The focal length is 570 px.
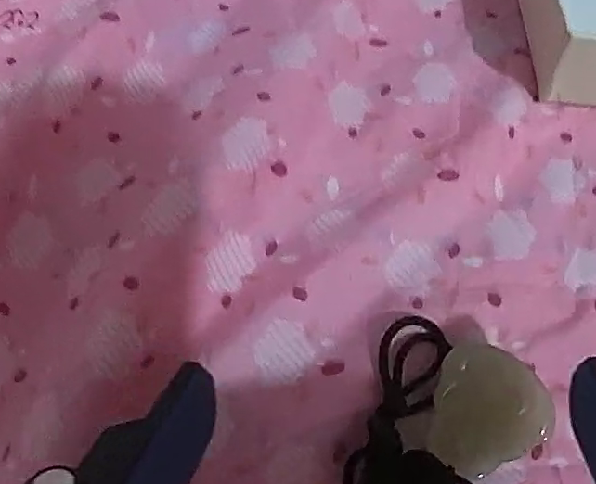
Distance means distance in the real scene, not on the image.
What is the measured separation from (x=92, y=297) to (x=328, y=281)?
63mm

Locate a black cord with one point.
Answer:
(405, 480)

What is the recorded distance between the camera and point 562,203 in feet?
0.52

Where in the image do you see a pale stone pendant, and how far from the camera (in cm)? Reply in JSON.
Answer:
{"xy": [489, 407], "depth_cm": 12.9}

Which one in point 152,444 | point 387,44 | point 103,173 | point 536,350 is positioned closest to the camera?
point 152,444

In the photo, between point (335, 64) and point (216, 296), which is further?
point (335, 64)

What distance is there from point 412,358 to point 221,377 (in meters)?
0.05

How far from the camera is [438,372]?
13.5 cm

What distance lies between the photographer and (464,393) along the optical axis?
130 millimetres

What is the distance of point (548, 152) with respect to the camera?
165mm

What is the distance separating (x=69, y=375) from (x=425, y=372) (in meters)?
0.09

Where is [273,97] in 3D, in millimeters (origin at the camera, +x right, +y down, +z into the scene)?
(-8, -44, 174)

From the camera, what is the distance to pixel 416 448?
125mm

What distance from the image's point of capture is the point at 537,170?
162mm

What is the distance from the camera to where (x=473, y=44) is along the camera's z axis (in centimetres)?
18.5

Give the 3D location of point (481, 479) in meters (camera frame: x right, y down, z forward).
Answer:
(0.043, 0.059, 0.126)

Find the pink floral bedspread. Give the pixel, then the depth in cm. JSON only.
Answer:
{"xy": [113, 152], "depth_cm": 16.6}

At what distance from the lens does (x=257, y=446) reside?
0.13 metres

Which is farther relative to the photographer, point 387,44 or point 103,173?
point 387,44

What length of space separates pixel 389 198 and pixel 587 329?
2.62 inches
